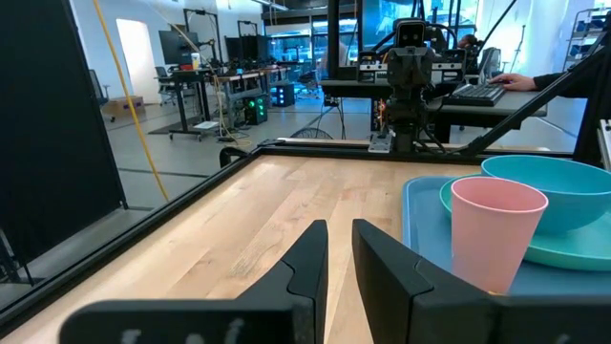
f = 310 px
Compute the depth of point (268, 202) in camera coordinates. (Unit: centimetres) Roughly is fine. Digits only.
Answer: 54
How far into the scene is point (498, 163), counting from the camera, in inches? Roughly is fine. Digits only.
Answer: 17
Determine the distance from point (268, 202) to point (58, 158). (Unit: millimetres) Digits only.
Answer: 1892
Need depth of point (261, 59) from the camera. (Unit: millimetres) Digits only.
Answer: 4484
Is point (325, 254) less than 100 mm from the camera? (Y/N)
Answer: Y.
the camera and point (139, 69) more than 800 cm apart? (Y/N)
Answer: N.
